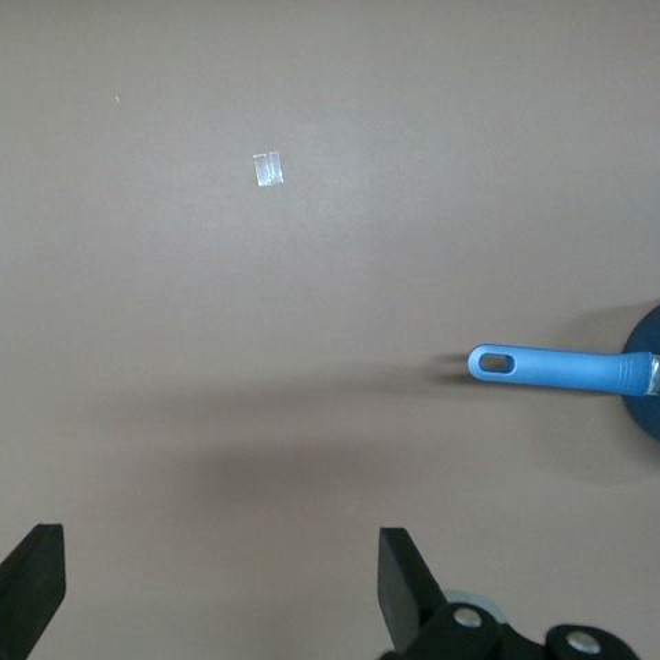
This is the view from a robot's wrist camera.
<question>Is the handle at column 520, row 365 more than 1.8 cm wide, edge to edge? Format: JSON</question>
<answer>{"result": true}</answer>
